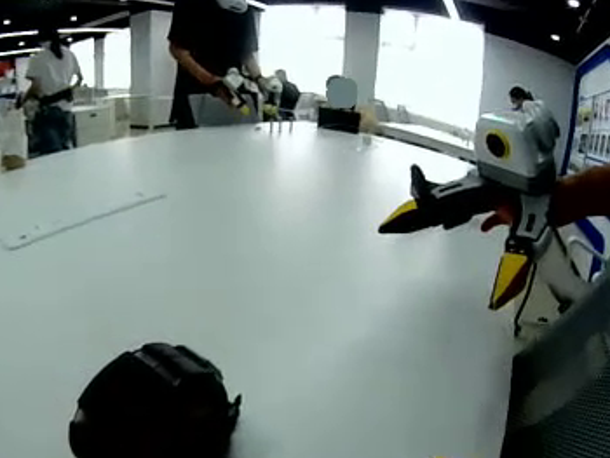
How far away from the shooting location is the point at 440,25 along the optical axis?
15.495 ft

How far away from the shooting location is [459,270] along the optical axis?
1.703 feet

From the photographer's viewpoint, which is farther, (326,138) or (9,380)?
(326,138)

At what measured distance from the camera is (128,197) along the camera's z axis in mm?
593

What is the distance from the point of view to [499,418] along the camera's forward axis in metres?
0.259

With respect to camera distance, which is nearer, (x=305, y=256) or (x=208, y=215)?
(x=305, y=256)

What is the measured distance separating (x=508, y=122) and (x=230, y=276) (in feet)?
1.072

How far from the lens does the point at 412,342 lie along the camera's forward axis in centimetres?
34.0

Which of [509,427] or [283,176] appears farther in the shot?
[283,176]

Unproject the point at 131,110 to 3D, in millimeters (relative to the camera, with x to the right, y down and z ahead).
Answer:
(-2733, -2085, 5422)

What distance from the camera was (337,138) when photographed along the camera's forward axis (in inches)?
65.19

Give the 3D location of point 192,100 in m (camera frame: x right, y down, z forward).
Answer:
(-0.452, -0.571, 1.471)

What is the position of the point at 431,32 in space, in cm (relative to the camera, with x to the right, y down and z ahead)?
(204.7, -301.6, 480.3)

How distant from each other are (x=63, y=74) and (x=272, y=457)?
10.045ft

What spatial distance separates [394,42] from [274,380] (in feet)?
19.298

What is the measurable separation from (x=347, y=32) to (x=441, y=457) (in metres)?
6.100

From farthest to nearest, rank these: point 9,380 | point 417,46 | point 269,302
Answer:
point 417,46
point 269,302
point 9,380

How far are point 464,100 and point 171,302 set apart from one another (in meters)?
5.601

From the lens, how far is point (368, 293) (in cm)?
41.1

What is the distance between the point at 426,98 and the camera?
5128mm

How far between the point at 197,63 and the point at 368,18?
477.3cm

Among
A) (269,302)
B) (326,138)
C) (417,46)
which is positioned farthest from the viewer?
(417,46)

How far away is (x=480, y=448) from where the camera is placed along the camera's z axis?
228 millimetres
